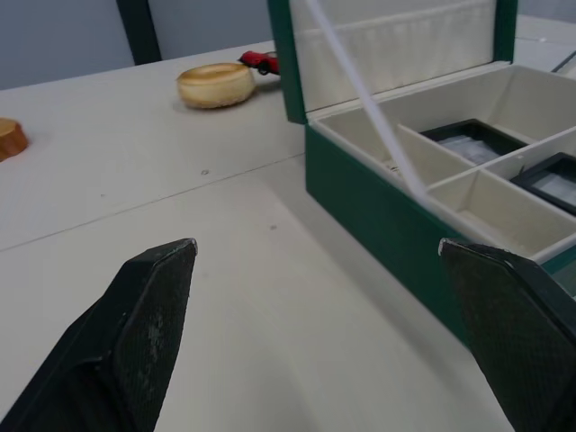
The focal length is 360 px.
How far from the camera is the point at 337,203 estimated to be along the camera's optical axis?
0.248m

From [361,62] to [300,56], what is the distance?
54mm

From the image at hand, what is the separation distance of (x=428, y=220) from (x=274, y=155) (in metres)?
0.190

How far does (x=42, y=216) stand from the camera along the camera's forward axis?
0.913ft

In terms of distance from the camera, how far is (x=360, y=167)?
0.685 feet

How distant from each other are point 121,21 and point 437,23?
0.941 m

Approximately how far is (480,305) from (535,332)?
0.055 feet

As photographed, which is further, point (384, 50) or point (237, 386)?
point (384, 50)

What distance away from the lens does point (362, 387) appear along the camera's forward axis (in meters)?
0.165

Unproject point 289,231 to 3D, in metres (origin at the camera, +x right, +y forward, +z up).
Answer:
(0.001, 0.251, -0.012)

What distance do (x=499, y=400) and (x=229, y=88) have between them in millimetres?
396

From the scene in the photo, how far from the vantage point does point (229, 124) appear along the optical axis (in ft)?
1.280

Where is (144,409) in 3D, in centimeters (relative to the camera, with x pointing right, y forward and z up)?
(-2.6, 6.5, -3.6)

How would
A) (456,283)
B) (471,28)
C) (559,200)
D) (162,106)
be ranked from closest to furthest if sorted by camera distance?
(456,283) → (559,200) → (471,28) → (162,106)

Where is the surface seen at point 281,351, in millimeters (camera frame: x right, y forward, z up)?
(-3, 181, -69)

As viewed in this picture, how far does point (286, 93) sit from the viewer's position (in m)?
0.253

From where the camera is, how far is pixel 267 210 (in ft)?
0.890

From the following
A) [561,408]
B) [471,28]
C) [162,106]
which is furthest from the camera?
[162,106]

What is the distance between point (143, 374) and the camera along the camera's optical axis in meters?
0.065

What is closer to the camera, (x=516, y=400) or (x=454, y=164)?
(x=516, y=400)

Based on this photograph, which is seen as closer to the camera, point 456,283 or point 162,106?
point 456,283

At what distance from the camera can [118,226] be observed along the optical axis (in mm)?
263

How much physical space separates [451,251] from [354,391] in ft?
0.336
